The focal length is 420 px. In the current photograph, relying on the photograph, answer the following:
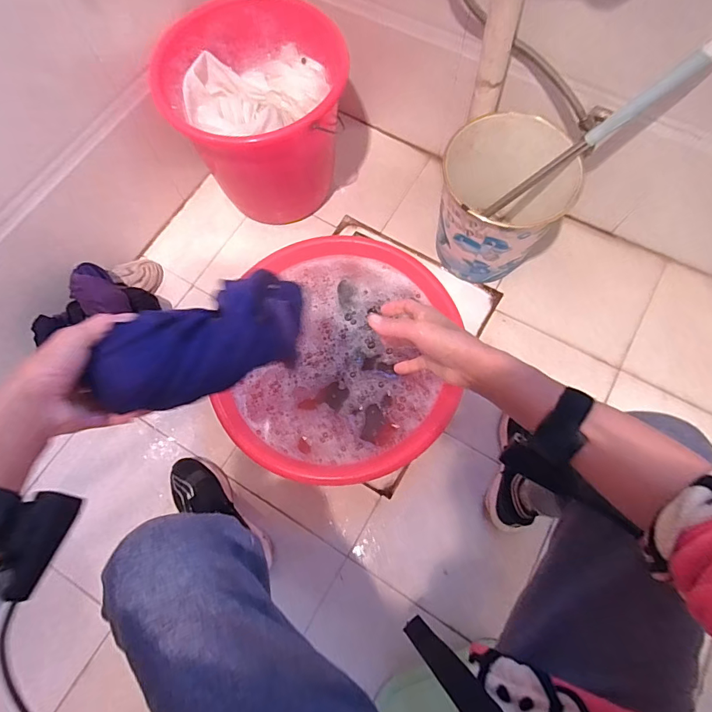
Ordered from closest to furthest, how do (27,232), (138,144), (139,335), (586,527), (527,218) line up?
(139,335) → (586,527) → (27,232) → (138,144) → (527,218)

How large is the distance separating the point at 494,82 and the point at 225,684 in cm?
95.2

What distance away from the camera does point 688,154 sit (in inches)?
30.68

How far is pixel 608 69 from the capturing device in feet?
2.378

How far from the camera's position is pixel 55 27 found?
0.638 metres

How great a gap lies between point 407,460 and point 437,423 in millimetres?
87

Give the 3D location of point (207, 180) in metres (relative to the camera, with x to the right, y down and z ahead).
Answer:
(-0.376, -0.444, 1.060)

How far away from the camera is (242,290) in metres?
0.412

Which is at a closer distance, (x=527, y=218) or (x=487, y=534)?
(x=487, y=534)

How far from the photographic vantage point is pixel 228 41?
0.819m

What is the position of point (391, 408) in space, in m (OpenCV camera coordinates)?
(0.067, 0.099, 0.792)

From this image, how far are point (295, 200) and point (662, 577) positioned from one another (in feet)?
3.194

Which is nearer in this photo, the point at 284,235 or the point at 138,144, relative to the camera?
the point at 138,144

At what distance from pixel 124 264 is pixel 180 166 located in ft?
0.868

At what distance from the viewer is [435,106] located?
987mm

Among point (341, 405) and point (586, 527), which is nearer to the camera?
point (586, 527)

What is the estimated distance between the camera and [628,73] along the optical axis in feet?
2.310

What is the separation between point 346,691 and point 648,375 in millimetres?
879

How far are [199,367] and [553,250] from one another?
936 mm

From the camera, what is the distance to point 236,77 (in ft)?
2.753

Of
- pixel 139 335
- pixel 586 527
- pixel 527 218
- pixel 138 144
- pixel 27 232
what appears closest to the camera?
pixel 139 335

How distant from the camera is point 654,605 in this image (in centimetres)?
37.1

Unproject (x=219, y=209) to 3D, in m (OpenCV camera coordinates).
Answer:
(-0.338, -0.364, 1.044)
